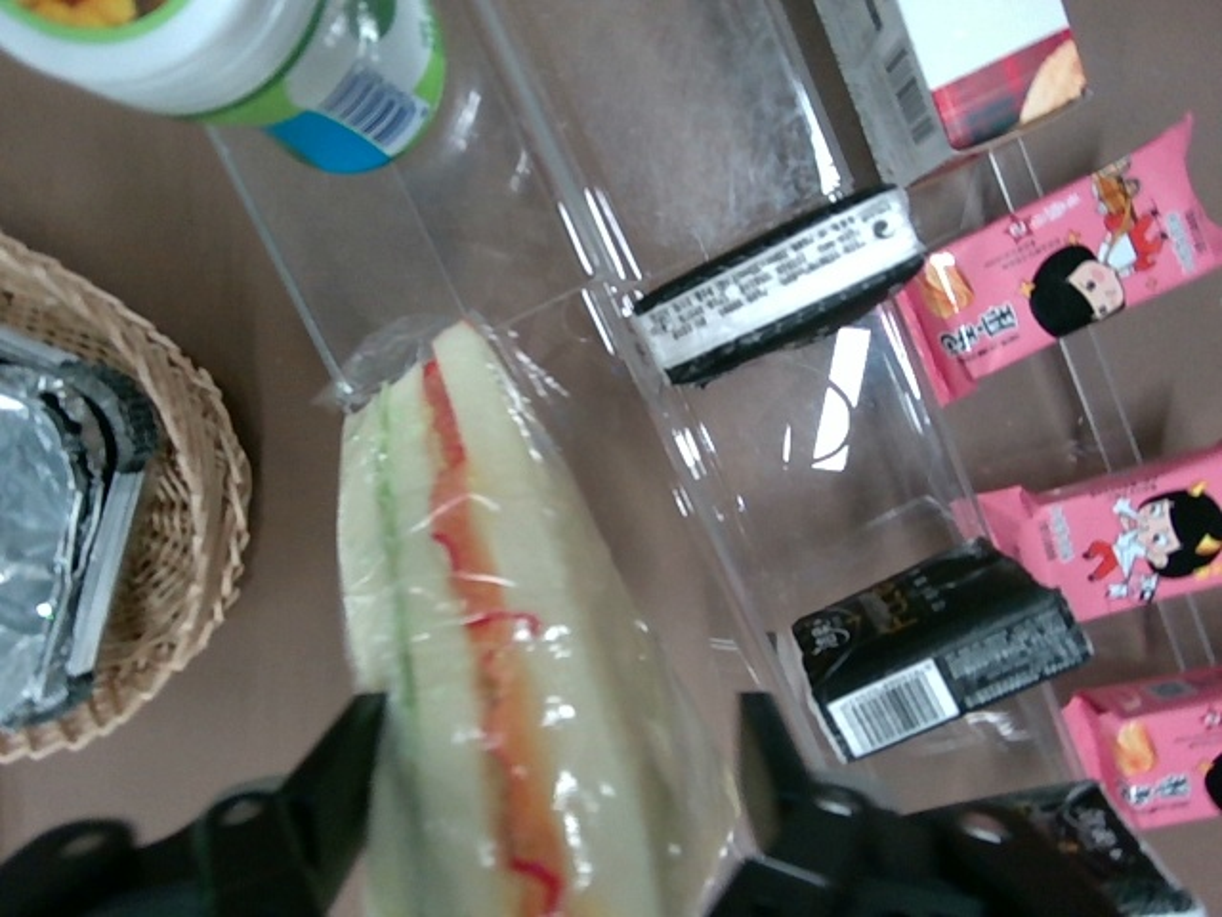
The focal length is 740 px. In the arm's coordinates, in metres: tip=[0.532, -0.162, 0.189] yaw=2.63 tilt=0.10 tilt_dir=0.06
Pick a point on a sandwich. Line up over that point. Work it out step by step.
Sandwich: at (506, 669)
Going straight down, the gripper lands at: (572, 712)
Offset right in the picture ≈ -0.009 m
Offset up in the picture ≈ 0.018 m
Picture right, in the arm's axes = (cos(yaw), sin(yaw)) = (cos(2.63), sin(2.63)) = (-0.872, 0.490)
Picture up, in the arm's axes = (-sin(yaw), cos(yaw)) = (-0.490, -0.872)
Move = offset right * picture right + offset up * picture up = -0.009 * (-0.872, 0.490) + 0.018 * (-0.490, -0.872) = (-0.001, -0.020) m
New position = tip + move = (0.532, -0.162) + (-0.001, -0.020) = (0.531, -0.182) m
Length of the move = sqrt((-0.001)^2 + (-0.020)^2) = 0.02002 m
Lined up to begin with (within 0.02 m)? 0.02002 >= 0.02, so no
